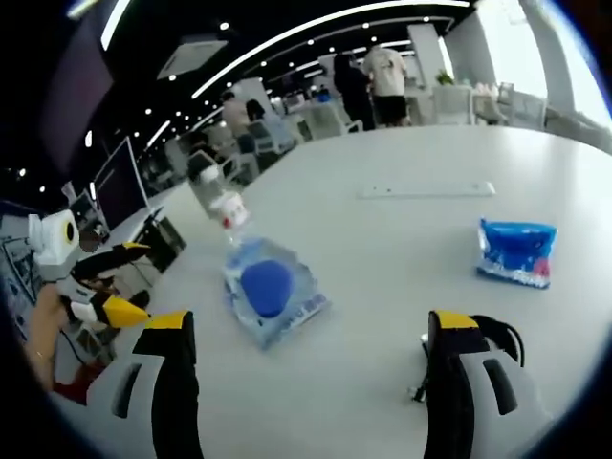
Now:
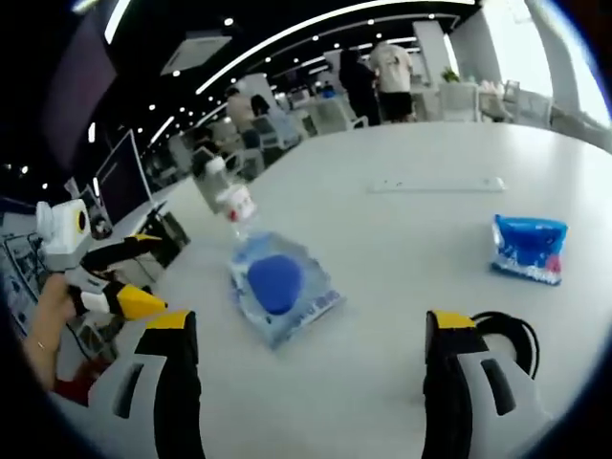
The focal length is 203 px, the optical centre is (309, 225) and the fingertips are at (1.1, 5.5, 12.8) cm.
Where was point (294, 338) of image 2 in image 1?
[284, 340]
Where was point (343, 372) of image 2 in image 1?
[331, 373]
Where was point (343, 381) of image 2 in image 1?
[331, 381]
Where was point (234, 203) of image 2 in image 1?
[228, 210]
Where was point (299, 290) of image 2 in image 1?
[289, 294]
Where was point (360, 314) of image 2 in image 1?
[348, 317]
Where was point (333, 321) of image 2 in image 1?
[320, 324]
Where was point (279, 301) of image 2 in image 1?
[270, 305]
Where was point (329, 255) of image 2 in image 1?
[320, 260]
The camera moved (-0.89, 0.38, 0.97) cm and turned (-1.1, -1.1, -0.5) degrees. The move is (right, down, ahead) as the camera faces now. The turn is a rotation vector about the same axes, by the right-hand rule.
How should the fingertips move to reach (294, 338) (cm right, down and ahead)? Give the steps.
Match in image 1: (284, 340)
Lens distortion: too large to triangulate
Depth by eye ≈ 20.3 cm
Right of the camera ≈ -1.8 cm
Down from the camera ≈ 12.7 cm
Offset = (right, down, depth) − fingertips = (-1.8, 12.7, 20.3) − (1.1, 5.5, 12.8) = (-2.9, 7.2, 7.5) cm
Between the fingers? no
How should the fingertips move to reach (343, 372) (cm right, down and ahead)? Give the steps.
Match in image 1: (331, 373)
Lens distortion: too large to triangulate
Depth by eye ≈ 15.6 cm
Right of the camera ≈ 3.2 cm
Down from the camera ≈ 14.1 cm
Offset = (right, down, depth) − fingertips = (3.2, 14.1, 15.6) − (1.1, 5.5, 12.8) = (2.1, 8.6, 2.8) cm
Between the fingers? no
